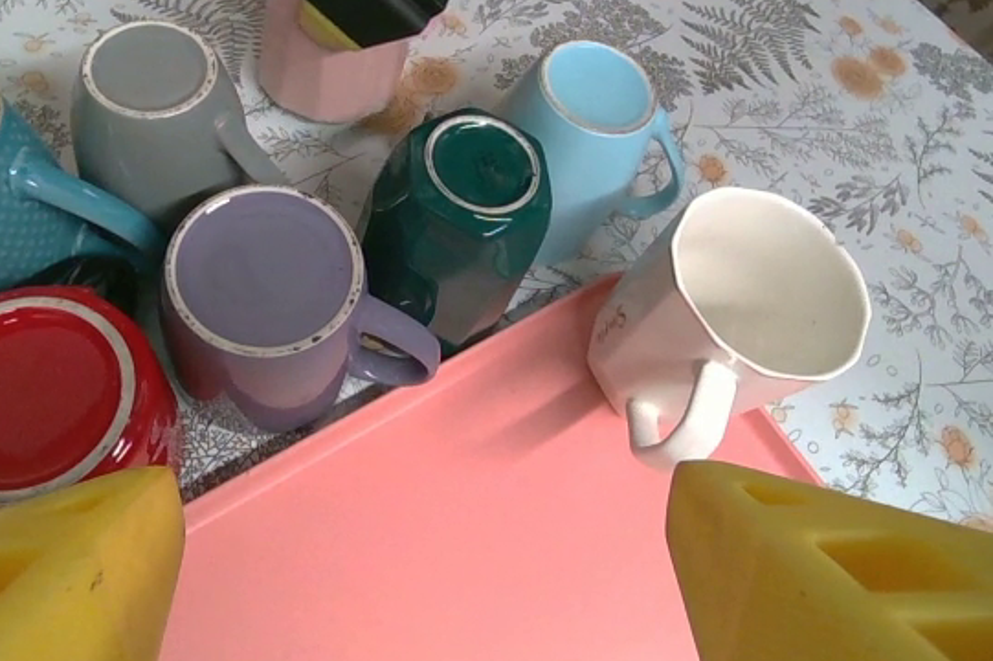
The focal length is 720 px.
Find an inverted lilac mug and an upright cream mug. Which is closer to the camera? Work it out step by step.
Inverted lilac mug: at (268, 298), depth ≈ 26.5 cm
Upright cream mug: at (746, 298), depth ≈ 32.5 cm
Comparison: 26.5 < 32.5
Answer: inverted lilac mug
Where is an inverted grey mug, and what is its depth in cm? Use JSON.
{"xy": [151, 96], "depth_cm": 27.9}
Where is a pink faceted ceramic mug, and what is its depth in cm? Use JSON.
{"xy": [300, 33], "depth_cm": 35.4}
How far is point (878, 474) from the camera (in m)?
0.37
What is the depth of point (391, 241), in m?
0.29
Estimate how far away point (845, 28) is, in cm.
55.7
